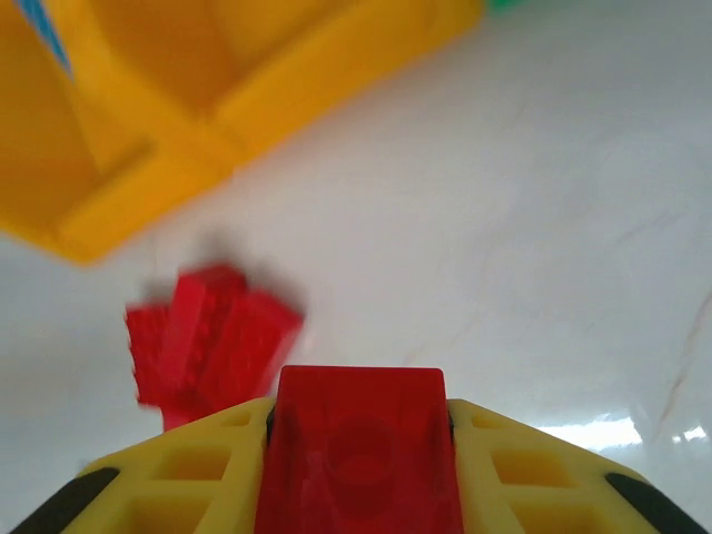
Please tell me the depth of the containers at column 267, row 95 as seen from the camera. Use inches.
=> 6.5
Please tell me the depth of pixel column 623, row 162 as seen from the camera. Use inches.
=> 6.3
Please tell me the depth of the red brick at column 358, row 463 as seen from the camera. Use inches.
=> 3.0
Please tell me the depth of pixel column 394, row 312 as seen from the camera. Use inches.
=> 8.2
Please tell me the depth of pixel column 36, row 368 as seen from the camera. Use inches.
=> 13.2
Please tell me the depth of pixel column 276, row 409 as seen from the camera. Use inches.
=> 3.1
What's the length of the vector from pixel column 378, row 135 to the containers at column 267, row 95 (inches)?
=> 2.1
